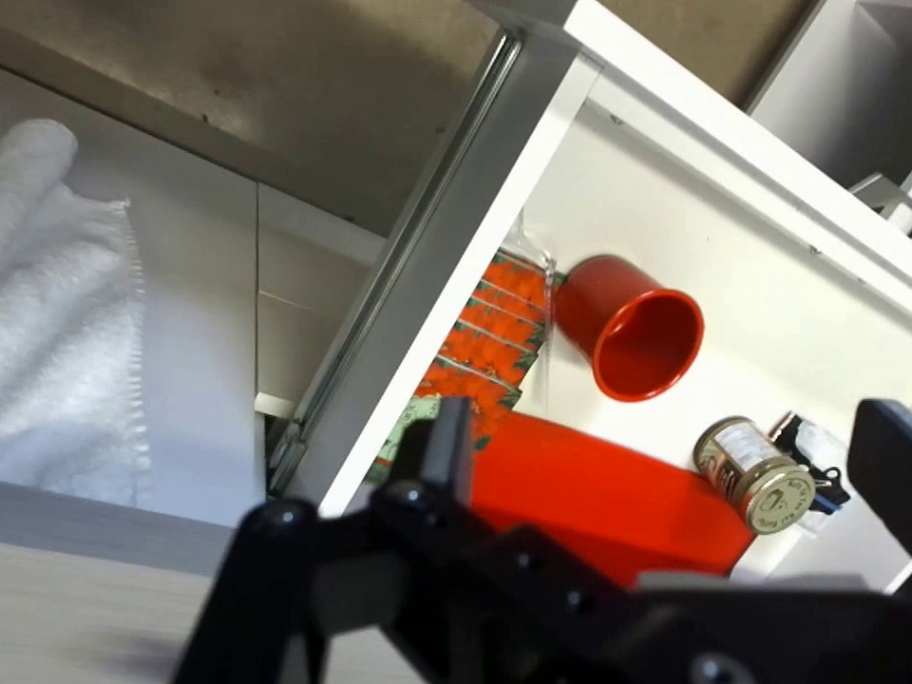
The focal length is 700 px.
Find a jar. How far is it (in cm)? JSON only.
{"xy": [754, 475], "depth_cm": 63.0}
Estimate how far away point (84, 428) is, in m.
0.463
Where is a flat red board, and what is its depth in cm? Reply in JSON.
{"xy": [598, 494], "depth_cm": 65.8}
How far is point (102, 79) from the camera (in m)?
1.115
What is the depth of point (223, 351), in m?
0.639
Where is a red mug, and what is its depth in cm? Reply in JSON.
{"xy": [648, 342], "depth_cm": 56.5}
